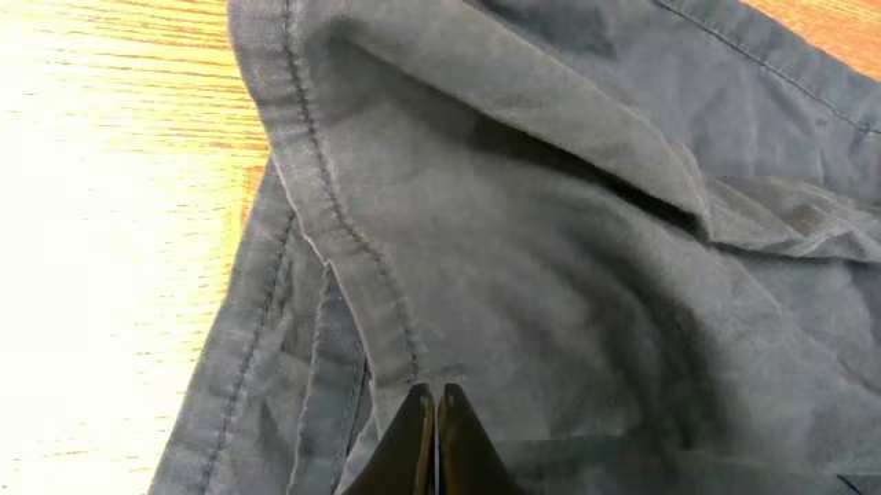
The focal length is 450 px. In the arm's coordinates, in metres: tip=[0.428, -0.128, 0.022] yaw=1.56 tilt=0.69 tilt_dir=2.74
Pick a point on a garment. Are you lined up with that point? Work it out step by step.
Garment: at (565, 224)
Where the gripper would land if lowered straight down: (403, 386)
Offset right in the image ≈ 0.052 m
Offset up in the image ≈ 0.051 m
Image right, in the arm's axes = (cos(yaw), sin(yaw)) = (cos(1.56), sin(1.56)) = (0.011, 1.000)
Image up, in the arm's axes = (-sin(yaw), cos(yaw)) = (-1.000, 0.011)
Move = offset right × image right + offset up × image up = 0.052 × (0.011, 1.000) + 0.051 × (-1.000, 0.011) = (-0.050, 0.053) m
New position = tip + move = (0.428, -0.128) + (-0.050, 0.053) = (0.378, -0.075) m
Distance to move = √((-0.050)² + 0.053²) = 0.073 m
Lined up (within 0.02 m)? 0.073 ≥ 0.02, so no
